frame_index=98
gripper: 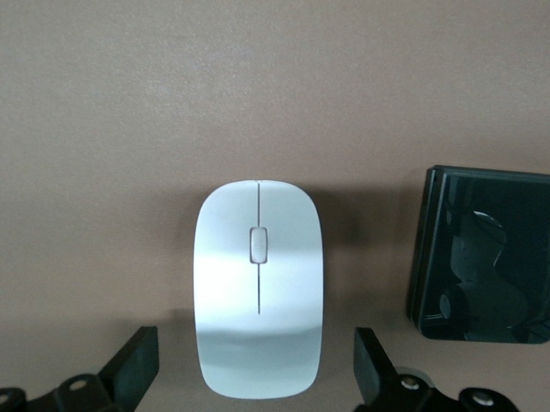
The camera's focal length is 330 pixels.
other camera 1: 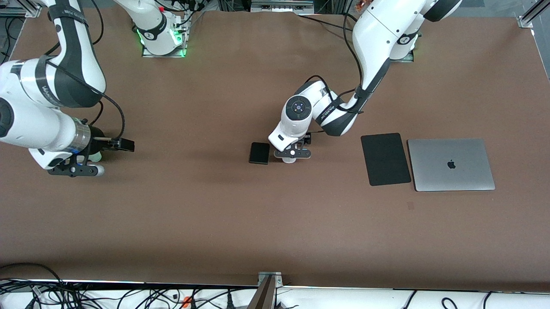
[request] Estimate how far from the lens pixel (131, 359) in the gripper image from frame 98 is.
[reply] ~0.125 m
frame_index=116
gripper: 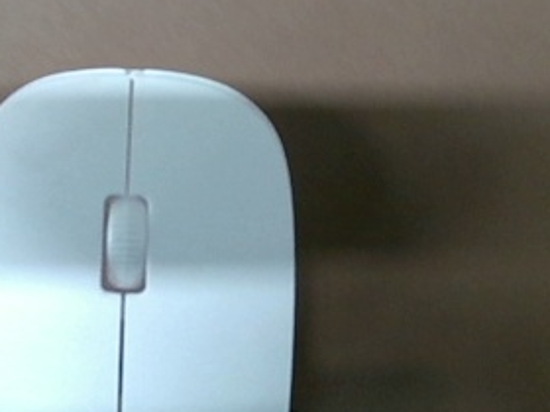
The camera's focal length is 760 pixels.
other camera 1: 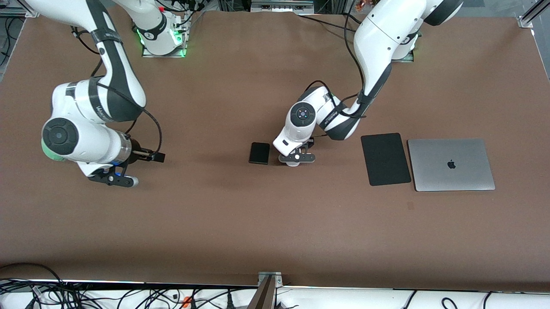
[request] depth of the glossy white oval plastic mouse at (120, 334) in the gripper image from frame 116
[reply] ~0.121 m
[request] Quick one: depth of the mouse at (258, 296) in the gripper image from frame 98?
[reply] ~0.153 m
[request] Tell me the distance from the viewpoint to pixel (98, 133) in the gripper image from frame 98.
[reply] ~0.154 m
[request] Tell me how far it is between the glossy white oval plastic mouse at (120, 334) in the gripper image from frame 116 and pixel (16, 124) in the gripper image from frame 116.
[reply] ~0.038 m
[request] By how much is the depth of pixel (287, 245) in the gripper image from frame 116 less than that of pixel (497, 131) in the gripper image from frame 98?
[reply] 0.036 m
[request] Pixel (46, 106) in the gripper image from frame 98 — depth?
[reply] ~0.151 m
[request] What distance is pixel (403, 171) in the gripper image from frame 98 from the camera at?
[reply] ~0.164 m
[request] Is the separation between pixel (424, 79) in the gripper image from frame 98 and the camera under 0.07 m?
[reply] no
